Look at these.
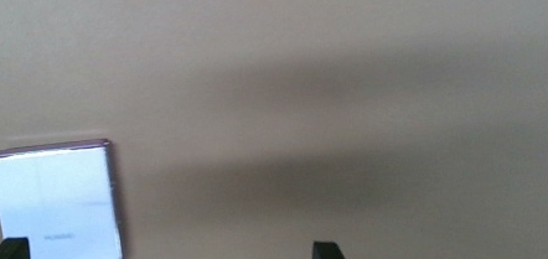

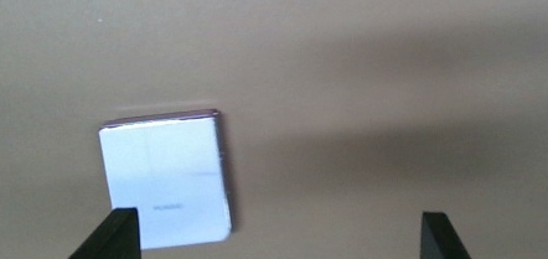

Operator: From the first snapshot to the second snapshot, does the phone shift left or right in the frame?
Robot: right
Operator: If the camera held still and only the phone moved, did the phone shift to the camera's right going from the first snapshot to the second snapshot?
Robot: yes
